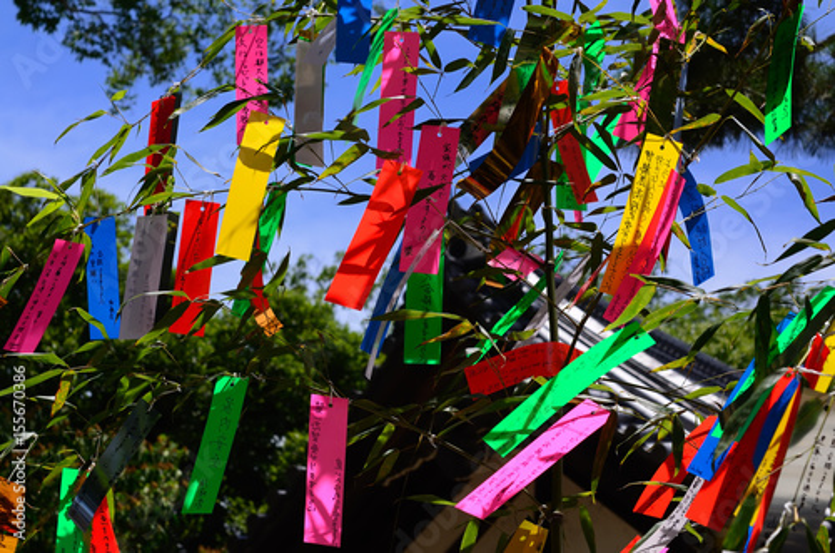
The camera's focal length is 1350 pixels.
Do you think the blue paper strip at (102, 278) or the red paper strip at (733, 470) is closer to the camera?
The red paper strip is in front.
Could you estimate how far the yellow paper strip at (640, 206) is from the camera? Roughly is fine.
It's 196 cm away.
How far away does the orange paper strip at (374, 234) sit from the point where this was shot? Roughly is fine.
It's 201 cm away.
